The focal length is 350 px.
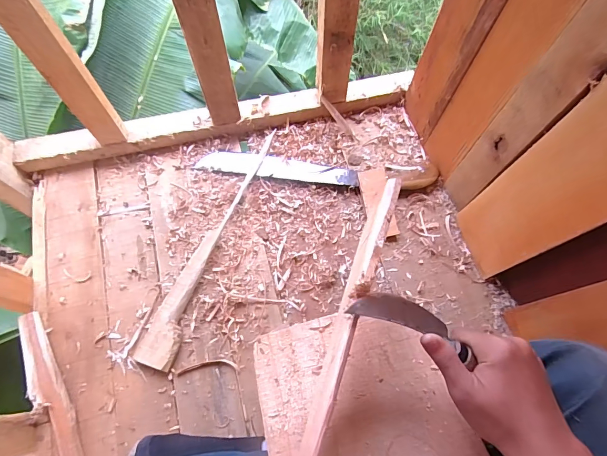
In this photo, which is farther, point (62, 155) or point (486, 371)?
point (62, 155)

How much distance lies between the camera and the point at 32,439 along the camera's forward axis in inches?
18.91

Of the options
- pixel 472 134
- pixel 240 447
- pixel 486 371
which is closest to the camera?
pixel 486 371

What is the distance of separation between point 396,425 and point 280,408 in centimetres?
12.0

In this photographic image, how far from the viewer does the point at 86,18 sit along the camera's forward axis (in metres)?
1.060

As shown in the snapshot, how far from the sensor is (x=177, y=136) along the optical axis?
63.8 cm

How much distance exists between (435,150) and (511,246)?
0.719ft

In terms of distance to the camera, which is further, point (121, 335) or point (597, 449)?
point (121, 335)

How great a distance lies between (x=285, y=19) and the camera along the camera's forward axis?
55.50 inches

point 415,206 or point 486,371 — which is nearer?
point 486,371

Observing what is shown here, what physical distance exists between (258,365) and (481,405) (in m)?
0.227

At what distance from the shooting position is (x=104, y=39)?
1.161 meters

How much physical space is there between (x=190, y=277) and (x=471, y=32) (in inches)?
20.92

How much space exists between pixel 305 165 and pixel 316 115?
115 millimetres

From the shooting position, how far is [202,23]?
1.556ft

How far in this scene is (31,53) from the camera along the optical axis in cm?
44.3

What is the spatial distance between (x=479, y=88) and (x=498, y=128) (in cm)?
6.3

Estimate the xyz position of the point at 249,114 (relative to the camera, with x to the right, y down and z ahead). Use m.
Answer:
(-0.100, -0.209, 0.653)

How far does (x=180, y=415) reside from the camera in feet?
1.663

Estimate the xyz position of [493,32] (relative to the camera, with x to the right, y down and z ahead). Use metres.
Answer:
(0.234, -0.241, 0.437)

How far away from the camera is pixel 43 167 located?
0.620m

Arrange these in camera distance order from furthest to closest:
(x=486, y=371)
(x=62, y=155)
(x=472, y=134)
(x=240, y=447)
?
(x=62, y=155), (x=472, y=134), (x=240, y=447), (x=486, y=371)

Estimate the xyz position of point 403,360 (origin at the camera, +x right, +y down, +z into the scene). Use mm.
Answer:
(112, 148, 397)
